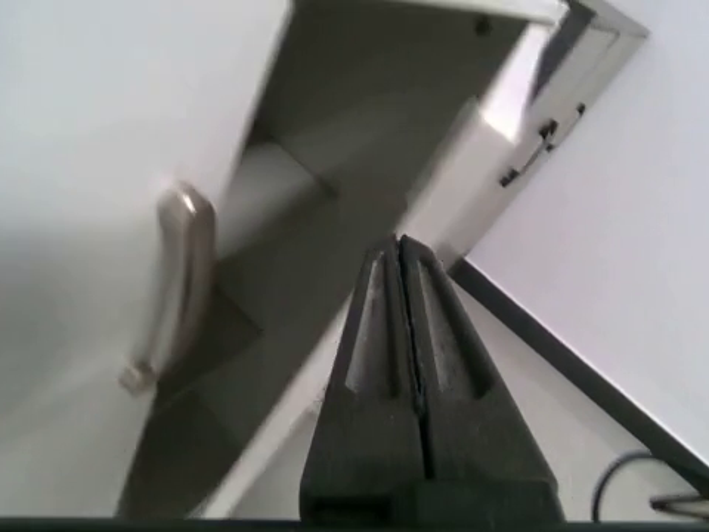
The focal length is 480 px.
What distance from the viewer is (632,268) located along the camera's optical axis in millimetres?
1000

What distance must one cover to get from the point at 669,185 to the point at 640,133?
0.12m

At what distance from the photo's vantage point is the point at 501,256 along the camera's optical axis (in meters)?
1.15

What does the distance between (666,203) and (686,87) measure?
212 millimetres

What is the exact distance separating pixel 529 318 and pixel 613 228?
11.07 inches

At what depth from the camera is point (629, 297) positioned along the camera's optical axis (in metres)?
1.02

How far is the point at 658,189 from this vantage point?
0.92 meters

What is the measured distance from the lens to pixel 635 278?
1005 millimetres

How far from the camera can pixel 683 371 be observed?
3.300 feet

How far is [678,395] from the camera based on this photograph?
1.03 metres

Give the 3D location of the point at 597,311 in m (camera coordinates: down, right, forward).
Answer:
(0.102, 0.550, 1.074)

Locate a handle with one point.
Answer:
(176, 281)

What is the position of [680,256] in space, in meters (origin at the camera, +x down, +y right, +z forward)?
(-0.019, 0.651, 0.944)

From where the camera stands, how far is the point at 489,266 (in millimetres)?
1173

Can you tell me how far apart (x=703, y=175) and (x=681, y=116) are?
0.12 metres
